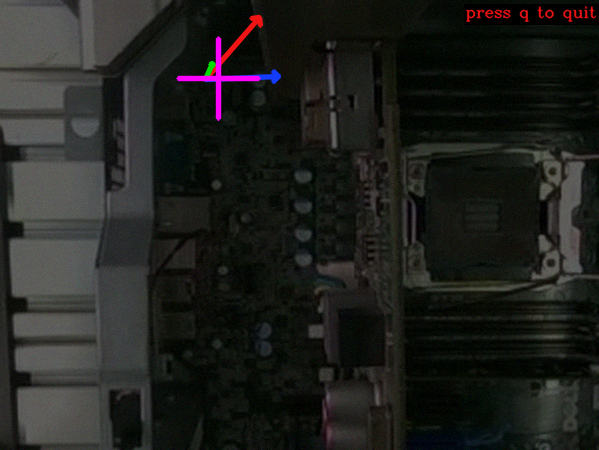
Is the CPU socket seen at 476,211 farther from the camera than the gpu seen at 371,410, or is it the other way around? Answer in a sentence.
The CPU socket is the more distant one.
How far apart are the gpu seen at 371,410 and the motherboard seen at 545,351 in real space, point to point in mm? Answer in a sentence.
They're about 297 millimeters apart.
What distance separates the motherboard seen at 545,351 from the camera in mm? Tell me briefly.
401 millimeters or so.
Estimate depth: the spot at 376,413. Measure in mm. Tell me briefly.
Around 127 millimeters.
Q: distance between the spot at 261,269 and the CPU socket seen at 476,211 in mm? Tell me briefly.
Approximately 113 millimeters.
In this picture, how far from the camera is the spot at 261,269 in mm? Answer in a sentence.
Its depth is about 398 millimeters.
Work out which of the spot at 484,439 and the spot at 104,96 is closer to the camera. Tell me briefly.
Closer: the spot at 104,96
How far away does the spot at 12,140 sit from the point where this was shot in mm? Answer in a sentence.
I'd say 414 millimeters.
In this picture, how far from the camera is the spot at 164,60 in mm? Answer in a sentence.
It's roughly 264 millimeters from the lens.
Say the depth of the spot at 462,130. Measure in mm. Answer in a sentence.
Its depth is about 401 millimeters.
